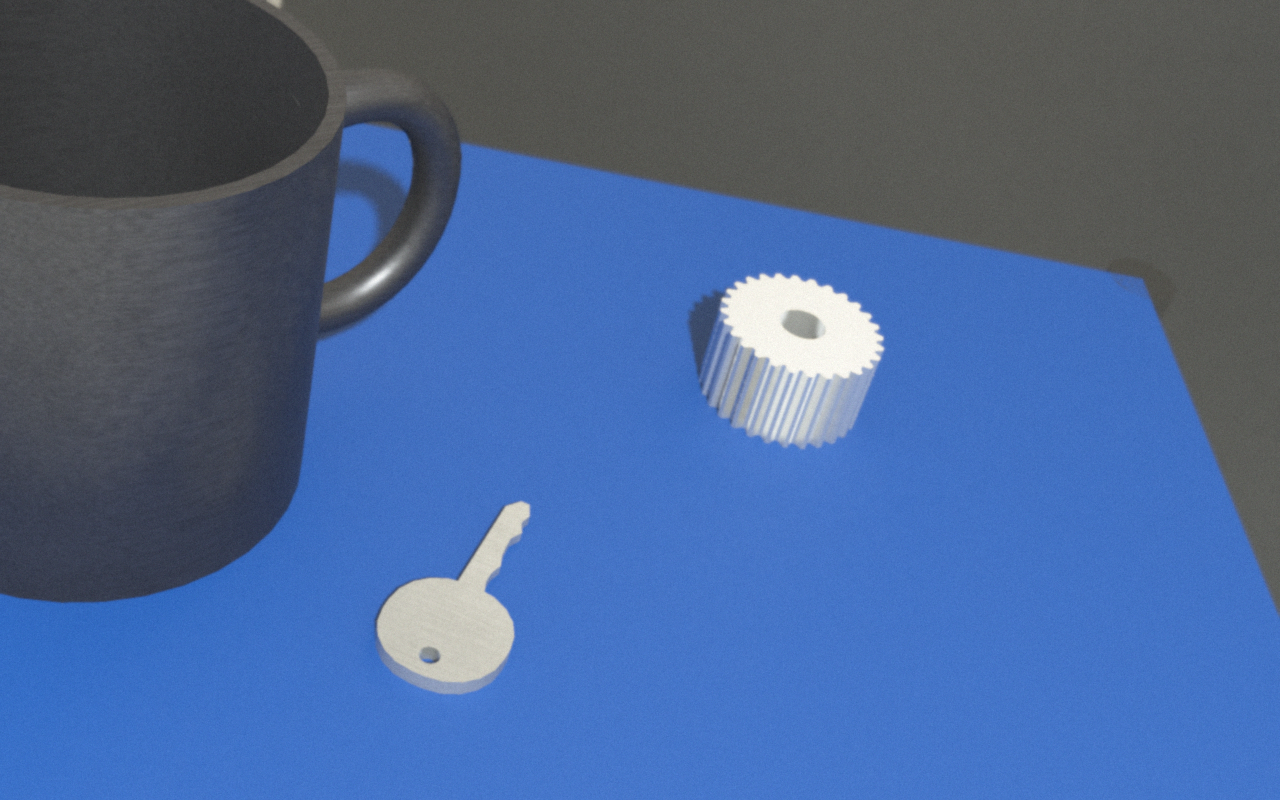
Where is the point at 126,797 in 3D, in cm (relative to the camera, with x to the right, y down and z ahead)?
(-8.2, 6.3, 25.8)

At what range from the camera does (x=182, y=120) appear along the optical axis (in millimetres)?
312

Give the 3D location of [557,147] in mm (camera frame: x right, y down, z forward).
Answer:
(-59, -181, 1158)

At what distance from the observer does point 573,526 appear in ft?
1.079

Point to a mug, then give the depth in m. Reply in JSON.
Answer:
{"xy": [176, 289], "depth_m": 0.250}

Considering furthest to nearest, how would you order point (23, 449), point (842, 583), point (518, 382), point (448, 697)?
point (518, 382) → point (842, 583) → point (448, 697) → point (23, 449)

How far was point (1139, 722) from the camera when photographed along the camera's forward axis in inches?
12.67

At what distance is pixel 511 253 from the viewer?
39.8 cm

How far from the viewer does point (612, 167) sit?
110.9cm

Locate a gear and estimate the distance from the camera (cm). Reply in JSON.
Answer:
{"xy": [790, 360], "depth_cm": 35.4}

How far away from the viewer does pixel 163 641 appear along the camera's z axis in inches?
11.16

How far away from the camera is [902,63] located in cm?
87.1

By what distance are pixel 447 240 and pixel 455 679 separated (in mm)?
141

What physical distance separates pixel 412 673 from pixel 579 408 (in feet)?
0.293

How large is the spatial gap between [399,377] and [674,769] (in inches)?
4.44

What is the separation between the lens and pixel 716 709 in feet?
0.984

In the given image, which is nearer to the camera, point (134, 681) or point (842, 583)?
point (134, 681)

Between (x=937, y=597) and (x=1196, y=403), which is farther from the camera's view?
(x=1196, y=403)

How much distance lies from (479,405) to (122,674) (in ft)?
0.338
